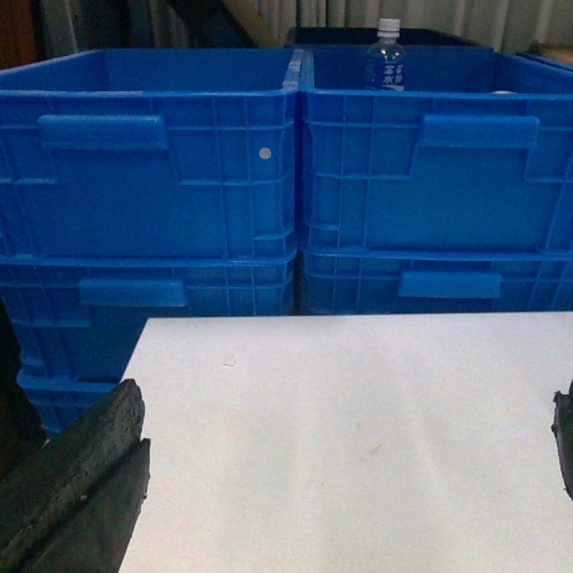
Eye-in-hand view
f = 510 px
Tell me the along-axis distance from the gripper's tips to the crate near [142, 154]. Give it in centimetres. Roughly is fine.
36 cm.
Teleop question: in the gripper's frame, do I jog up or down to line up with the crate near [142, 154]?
Down.
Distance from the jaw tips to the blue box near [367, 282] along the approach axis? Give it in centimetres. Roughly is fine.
38 cm.
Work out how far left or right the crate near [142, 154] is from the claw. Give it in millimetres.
148 mm left.
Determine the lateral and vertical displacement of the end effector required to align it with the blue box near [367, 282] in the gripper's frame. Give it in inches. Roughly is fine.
2 in right, then 8 in down.
